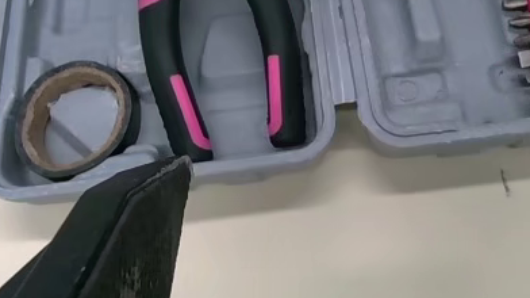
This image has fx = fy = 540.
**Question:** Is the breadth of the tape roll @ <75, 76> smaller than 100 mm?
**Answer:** Yep.

